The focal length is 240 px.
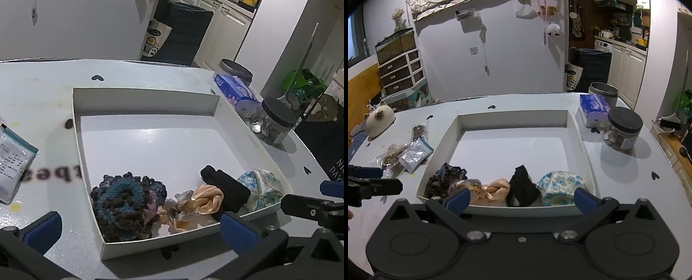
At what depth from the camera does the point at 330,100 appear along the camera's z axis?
1.42 metres

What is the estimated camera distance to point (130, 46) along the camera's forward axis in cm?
124.5

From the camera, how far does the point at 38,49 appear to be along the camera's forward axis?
1.00 meters

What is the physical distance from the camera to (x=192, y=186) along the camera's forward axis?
371 millimetres

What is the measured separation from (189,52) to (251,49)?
74.5cm

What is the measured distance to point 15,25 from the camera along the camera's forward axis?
85.9 centimetres

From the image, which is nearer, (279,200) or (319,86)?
(279,200)

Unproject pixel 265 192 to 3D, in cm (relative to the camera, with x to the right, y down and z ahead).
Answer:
(14.2, 7.5, 33.3)

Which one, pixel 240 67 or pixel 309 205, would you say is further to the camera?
pixel 240 67

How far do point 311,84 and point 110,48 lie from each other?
1.53m

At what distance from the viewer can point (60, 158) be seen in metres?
0.32

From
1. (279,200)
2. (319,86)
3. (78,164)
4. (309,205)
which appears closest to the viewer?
(309,205)

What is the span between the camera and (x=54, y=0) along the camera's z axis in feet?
2.89

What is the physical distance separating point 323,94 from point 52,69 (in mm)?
1707

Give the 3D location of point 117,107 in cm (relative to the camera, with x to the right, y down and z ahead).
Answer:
(-10.0, -6.0, 43.4)

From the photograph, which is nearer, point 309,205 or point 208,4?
point 309,205

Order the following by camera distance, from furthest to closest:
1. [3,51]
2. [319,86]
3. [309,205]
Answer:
[319,86]
[3,51]
[309,205]

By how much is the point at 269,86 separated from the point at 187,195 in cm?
184.1

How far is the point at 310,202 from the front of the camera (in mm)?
184

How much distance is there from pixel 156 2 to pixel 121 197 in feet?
3.83

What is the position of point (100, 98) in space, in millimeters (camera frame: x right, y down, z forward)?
(-125, -74, 407)

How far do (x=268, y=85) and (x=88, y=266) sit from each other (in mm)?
1941

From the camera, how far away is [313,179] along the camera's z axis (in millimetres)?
523
